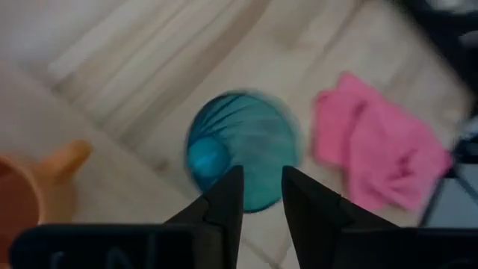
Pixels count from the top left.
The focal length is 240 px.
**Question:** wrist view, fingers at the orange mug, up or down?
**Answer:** down

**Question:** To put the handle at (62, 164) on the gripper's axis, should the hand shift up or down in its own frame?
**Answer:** down

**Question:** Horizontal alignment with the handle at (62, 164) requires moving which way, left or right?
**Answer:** left

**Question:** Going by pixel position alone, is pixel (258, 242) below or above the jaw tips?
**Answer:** below

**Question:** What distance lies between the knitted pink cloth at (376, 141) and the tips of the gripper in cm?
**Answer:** 39.7cm

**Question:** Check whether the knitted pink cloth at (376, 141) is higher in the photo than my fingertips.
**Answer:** yes

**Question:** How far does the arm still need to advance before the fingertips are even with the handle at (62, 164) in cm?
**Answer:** 5.6cm

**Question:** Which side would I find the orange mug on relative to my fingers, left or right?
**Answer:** left

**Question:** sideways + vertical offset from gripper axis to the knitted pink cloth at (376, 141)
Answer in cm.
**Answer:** 23.2cm to the right, 10.0cm down

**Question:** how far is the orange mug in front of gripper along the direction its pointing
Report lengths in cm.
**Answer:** 3.4cm

